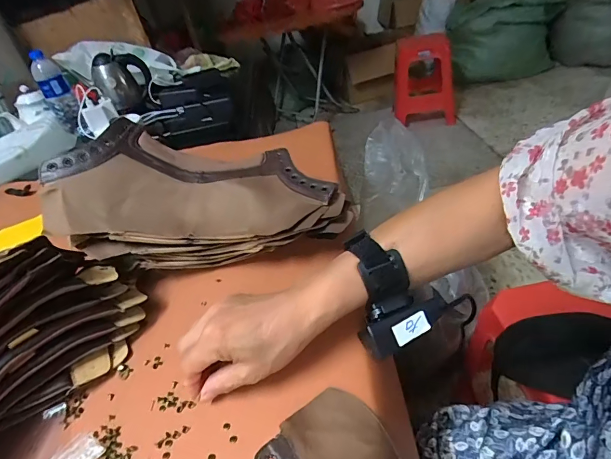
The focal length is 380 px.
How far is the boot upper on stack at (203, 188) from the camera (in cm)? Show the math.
Edge pixels: (40, 180), (337, 184)
Actual size ≈ 34.7 cm
Size in the image = √((337 − 40)² + (184 − 180)²) = 297 px
Depth = focal length × actual size ÷ size in the image = 380 × 34.7 ÷ 297 = 44.4 cm
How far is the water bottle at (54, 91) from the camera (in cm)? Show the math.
Edge pixels: (32, 50), (77, 132)
Actual size ≈ 24.8 cm
Size in the image = √((77 − 32)² + (132 − 50)²) = 94 px
Depth = focal length × actual size ÷ size in the image = 380 × 24.8 ÷ 94 = 100.3 cm
